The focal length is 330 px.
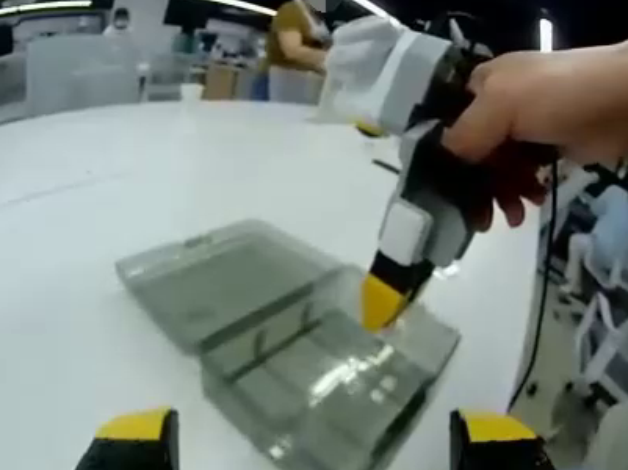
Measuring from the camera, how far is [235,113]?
3.333 feet

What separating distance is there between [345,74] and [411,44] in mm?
42

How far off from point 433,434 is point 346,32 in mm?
275

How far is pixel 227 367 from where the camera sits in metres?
0.205

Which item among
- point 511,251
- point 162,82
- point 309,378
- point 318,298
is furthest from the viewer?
point 162,82

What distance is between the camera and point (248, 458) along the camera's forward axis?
0.162m

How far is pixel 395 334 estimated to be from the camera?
275mm

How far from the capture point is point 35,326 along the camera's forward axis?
18.7 centimetres

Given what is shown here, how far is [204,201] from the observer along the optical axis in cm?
43.0

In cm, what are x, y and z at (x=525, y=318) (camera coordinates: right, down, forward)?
(28.7, 10.5, 37.5)

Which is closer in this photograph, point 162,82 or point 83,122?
point 83,122

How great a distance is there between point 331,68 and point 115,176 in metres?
0.407

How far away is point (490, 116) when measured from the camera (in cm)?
13.7

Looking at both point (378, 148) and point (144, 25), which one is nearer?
point (378, 148)

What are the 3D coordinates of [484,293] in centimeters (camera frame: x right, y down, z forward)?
(23.0, 7.4, 40.2)

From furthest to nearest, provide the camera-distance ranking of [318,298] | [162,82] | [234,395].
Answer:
[162,82]
[318,298]
[234,395]

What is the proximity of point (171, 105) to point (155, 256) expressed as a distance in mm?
904

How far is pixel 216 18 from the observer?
3.494m

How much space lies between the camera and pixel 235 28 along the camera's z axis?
3745 mm

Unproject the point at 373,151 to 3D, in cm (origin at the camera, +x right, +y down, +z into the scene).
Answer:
(17.5, -25.0, 95.6)

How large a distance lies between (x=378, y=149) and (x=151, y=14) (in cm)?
361.7

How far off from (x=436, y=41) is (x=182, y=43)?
13.536 ft
